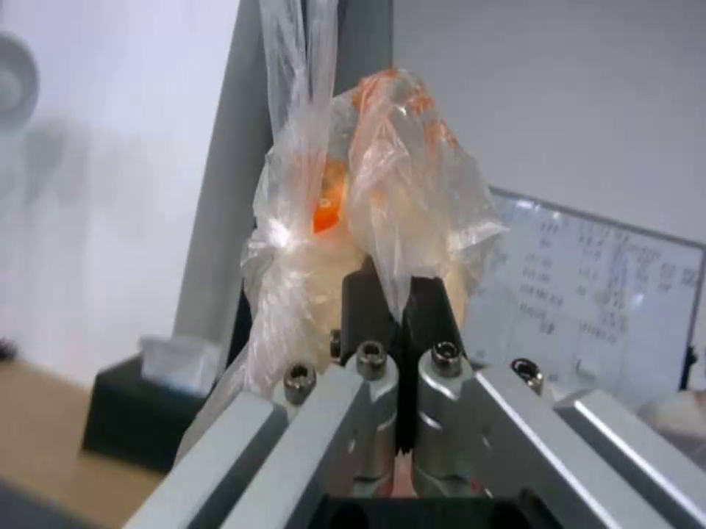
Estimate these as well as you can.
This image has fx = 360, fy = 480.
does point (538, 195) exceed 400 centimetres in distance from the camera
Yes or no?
no
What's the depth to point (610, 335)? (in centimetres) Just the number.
253.2
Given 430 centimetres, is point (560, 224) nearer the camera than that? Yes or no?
yes
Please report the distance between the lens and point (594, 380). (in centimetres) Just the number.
250.8
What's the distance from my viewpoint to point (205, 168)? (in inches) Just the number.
28.8
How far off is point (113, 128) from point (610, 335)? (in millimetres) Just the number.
2988
